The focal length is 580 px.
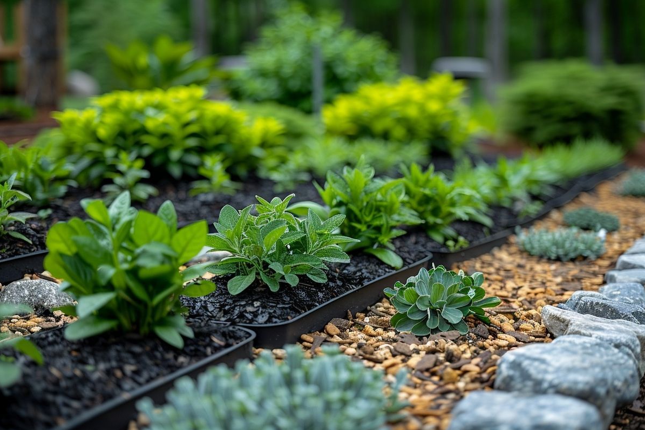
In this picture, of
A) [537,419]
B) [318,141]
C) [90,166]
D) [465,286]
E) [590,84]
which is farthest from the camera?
[590,84]

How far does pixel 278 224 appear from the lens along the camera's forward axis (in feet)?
8.10

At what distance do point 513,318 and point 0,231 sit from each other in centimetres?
262

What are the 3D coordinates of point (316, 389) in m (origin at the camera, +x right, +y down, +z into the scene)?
(-0.02, 0.50, 1.65)

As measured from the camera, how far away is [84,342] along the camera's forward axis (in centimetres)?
206

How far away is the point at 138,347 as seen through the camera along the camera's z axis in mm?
2033

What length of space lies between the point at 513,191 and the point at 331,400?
358 cm

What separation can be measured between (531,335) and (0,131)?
6.05 m

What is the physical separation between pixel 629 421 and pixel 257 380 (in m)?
1.47

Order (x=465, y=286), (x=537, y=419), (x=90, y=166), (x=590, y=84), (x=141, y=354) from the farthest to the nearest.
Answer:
(x=590, y=84), (x=90, y=166), (x=465, y=286), (x=141, y=354), (x=537, y=419)

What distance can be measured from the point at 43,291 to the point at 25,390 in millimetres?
1042

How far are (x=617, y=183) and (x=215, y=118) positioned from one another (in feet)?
15.3

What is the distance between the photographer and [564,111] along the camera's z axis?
8.23 meters

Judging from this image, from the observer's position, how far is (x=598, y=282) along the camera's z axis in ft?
11.2

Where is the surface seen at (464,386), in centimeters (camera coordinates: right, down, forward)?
(52, 62, 210)

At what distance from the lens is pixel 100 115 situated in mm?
4642

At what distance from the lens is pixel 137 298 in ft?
6.73

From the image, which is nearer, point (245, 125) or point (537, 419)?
point (537, 419)

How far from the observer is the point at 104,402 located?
70.6 inches

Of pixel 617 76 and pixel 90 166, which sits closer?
pixel 90 166

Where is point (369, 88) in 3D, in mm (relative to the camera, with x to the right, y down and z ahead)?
(545, -1449, 6633)

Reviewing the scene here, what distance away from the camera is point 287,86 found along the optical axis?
8.48 m

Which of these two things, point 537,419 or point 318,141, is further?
point 318,141
